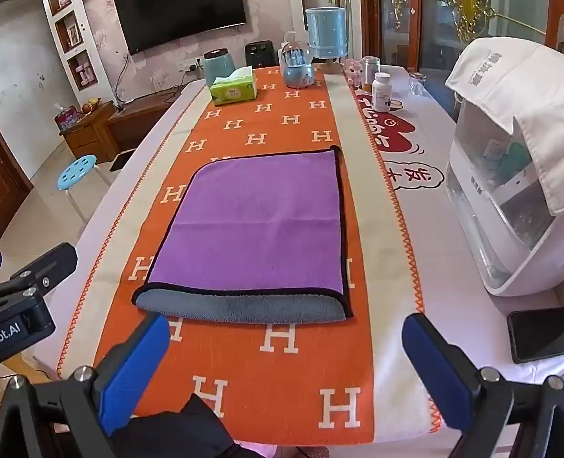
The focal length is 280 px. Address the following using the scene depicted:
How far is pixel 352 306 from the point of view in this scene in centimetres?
32.6

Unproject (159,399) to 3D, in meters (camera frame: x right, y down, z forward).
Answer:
(-0.151, 0.207, 0.267)

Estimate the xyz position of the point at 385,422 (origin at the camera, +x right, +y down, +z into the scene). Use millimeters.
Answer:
(109, 204, 226)

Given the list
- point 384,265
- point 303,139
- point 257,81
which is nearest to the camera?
point 384,265

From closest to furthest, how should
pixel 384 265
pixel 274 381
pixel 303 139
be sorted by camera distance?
pixel 274 381, pixel 384 265, pixel 303 139

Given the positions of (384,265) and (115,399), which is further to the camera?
(384,265)

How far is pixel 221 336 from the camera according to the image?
0.32 meters

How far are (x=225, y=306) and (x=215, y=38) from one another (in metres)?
2.36

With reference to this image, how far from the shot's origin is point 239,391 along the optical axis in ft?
0.89

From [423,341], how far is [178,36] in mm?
2558

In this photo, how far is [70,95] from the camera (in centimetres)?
213.9

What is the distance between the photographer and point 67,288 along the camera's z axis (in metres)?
0.39

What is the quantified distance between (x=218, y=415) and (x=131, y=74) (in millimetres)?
2829

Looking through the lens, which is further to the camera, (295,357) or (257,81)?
(257,81)

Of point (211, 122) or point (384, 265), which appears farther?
point (211, 122)

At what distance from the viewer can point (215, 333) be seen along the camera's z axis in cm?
32.2

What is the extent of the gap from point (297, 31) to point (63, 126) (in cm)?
224.1

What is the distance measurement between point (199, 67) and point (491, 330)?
2581mm

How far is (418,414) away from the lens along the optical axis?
22.4cm

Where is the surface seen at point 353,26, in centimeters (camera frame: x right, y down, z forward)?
(53.1, -154.0, 164.6)

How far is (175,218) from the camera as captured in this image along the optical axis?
465 mm

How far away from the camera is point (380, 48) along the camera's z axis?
135.2 cm

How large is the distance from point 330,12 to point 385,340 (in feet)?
3.05
